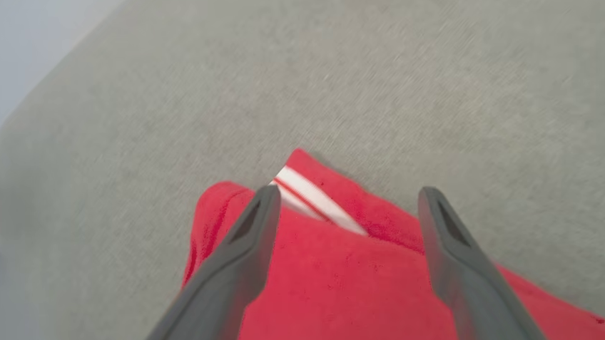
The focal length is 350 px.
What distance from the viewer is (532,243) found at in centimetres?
18.2

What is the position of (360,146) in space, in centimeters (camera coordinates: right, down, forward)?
(4.1, -1.7, 24.5)

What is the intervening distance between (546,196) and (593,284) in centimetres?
4.9

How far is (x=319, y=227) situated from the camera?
0.715ft

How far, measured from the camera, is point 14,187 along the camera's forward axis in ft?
1.350

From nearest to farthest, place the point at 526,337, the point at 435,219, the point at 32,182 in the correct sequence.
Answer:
1. the point at 526,337
2. the point at 435,219
3. the point at 32,182

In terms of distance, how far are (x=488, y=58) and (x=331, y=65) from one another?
0.409 feet

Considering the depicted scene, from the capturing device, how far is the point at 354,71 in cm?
27.9

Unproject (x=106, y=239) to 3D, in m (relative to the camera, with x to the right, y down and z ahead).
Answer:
(-0.162, 0.057, 0.318)

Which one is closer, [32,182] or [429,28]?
[429,28]

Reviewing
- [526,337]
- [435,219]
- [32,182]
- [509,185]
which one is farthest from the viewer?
[32,182]

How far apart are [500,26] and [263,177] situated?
221mm

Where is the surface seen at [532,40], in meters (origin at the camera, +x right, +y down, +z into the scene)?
(0.173, -0.096, 0.236)

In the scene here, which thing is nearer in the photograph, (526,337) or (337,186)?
(526,337)

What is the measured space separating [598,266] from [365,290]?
121mm

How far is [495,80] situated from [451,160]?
7.2cm

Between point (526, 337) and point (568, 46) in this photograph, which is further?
point (568, 46)

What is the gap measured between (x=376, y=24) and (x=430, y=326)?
0.241m

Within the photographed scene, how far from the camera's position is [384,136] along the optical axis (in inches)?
9.51

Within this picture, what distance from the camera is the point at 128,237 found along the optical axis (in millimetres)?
307

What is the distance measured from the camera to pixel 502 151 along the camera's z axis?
0.679 feet

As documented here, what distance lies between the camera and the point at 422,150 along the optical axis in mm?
227

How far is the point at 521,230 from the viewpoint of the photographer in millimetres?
186
